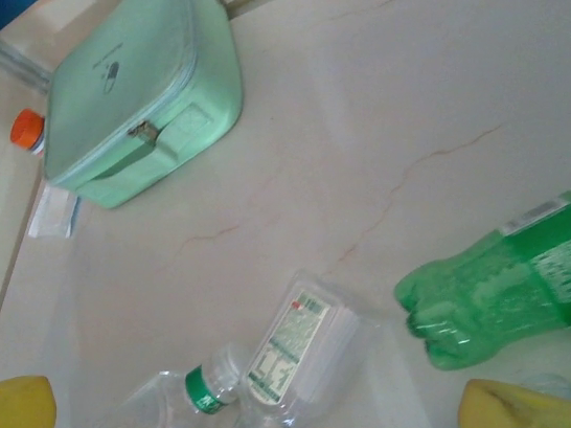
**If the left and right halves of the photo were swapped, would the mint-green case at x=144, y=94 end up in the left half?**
No

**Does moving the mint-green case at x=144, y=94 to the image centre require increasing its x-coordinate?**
Yes

